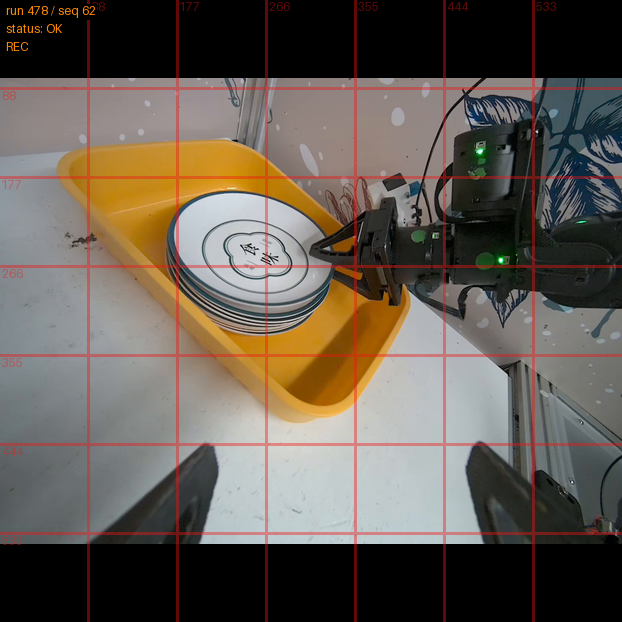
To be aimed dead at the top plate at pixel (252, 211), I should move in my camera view up.
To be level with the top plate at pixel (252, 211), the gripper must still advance 12.0 inches.
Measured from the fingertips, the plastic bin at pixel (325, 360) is 9.2 inches away.
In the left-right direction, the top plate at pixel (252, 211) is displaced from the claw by 4.5 inches to the left.
